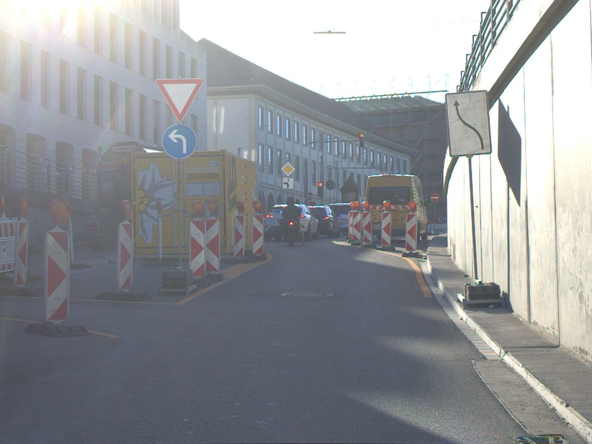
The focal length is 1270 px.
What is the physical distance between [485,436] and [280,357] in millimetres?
4244

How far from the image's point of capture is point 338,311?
1788 centimetres

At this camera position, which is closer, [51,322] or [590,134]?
[590,134]

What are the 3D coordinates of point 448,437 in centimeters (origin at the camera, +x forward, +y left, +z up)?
(835, -101, -141)

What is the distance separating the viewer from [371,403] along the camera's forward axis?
31.7 ft

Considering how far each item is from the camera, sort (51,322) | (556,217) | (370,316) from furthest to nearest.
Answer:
(370,316)
(51,322)
(556,217)

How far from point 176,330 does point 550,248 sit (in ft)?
14.7

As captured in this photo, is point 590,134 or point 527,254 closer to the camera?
point 590,134

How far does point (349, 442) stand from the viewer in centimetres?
815

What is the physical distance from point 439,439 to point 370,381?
256 cm

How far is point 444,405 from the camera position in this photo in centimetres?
967

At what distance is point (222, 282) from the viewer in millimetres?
24504

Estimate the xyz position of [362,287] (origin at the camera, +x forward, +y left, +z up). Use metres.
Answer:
(22.76, -1.18, -1.17)

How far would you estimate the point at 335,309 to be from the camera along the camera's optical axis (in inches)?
719

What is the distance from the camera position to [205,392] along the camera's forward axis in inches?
397

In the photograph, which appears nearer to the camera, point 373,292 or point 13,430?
point 13,430

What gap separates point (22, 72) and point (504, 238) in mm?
40318

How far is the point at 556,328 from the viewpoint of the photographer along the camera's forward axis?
43.6ft

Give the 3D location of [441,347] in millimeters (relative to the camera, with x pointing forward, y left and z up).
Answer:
(13436, -1539, -1319)

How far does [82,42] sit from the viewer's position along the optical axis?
205 feet

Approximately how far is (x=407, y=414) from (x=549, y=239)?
4.93 metres

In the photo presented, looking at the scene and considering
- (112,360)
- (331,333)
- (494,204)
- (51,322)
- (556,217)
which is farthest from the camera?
(494,204)

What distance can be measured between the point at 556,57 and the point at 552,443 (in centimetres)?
566
